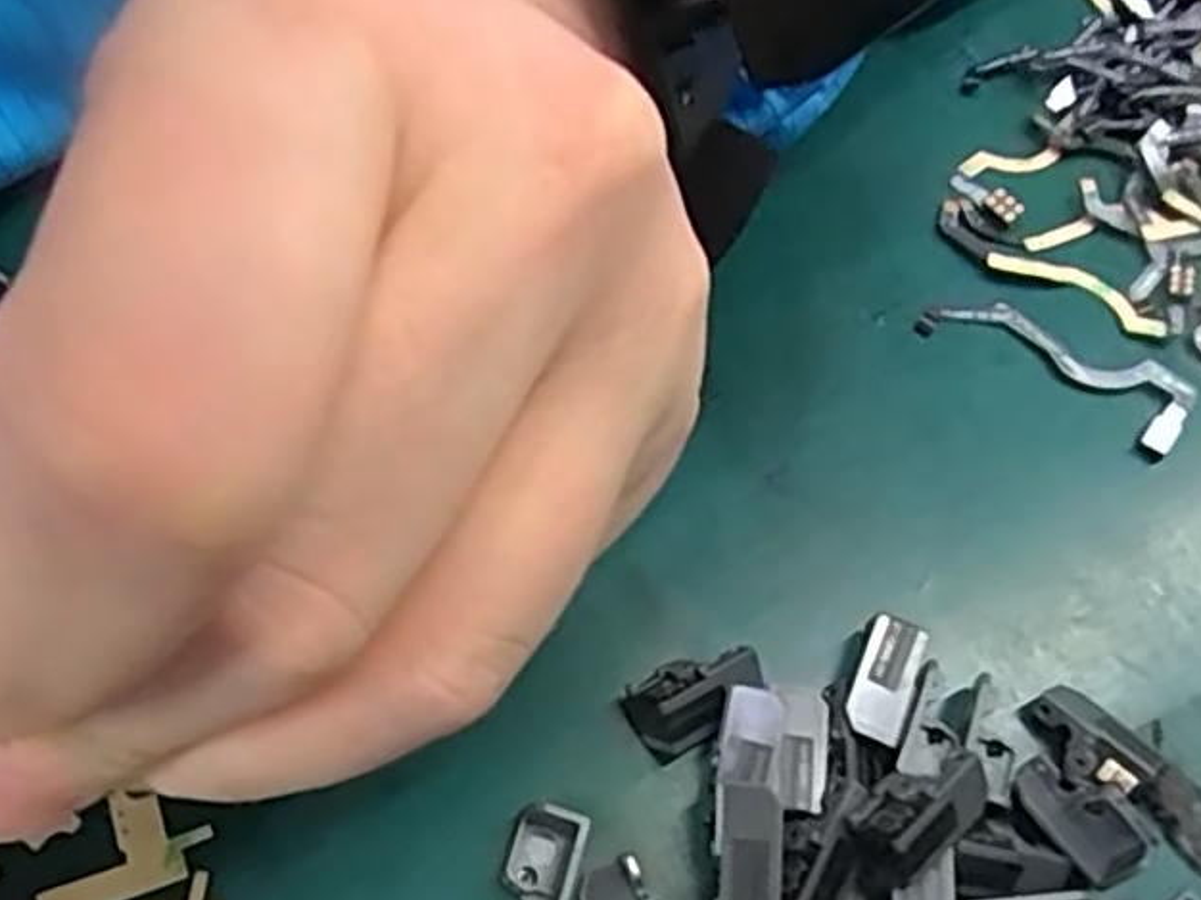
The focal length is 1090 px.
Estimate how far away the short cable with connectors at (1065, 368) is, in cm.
21.2
